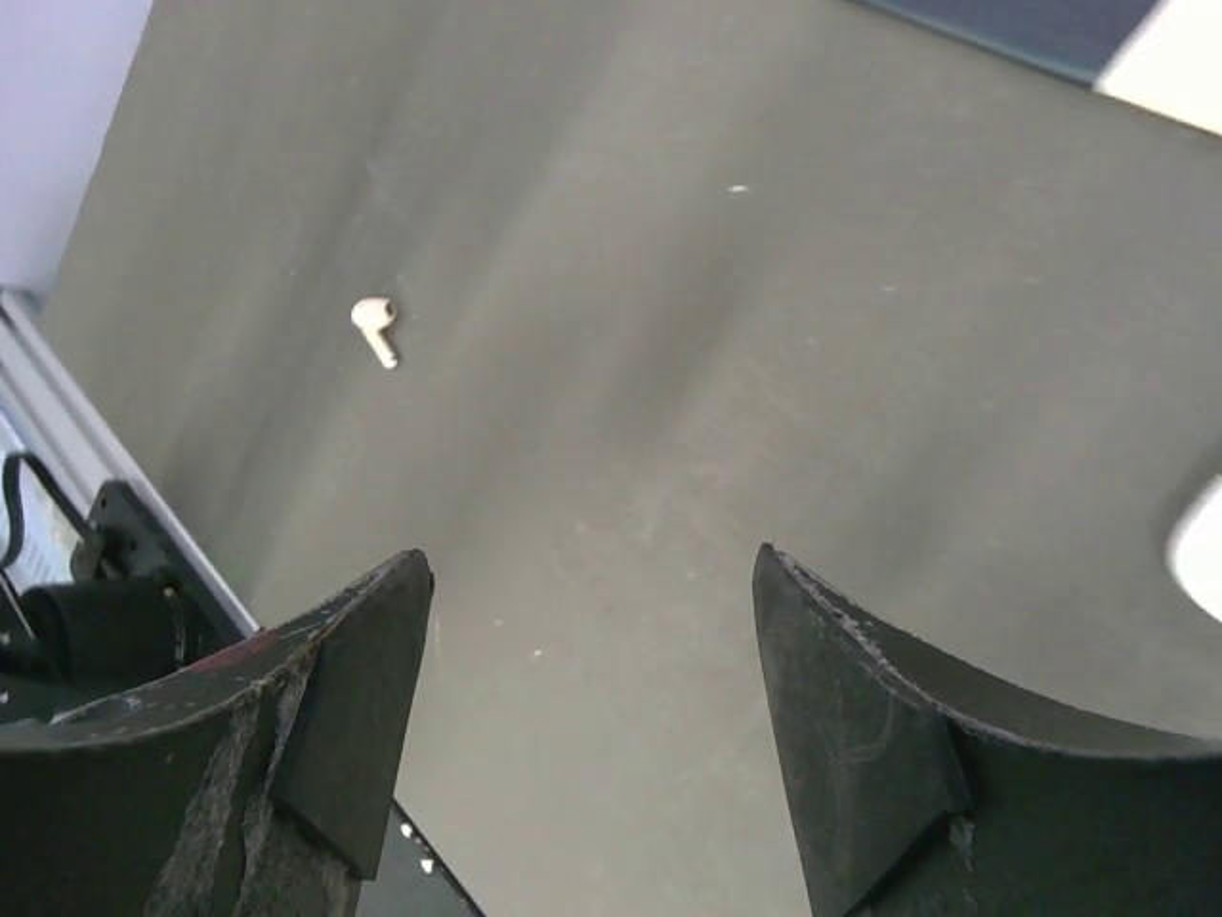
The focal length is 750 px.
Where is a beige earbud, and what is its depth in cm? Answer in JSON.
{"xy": [371, 314], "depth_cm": 32.8}
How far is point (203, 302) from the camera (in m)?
0.407
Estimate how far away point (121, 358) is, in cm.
44.8
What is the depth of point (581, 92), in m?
0.288
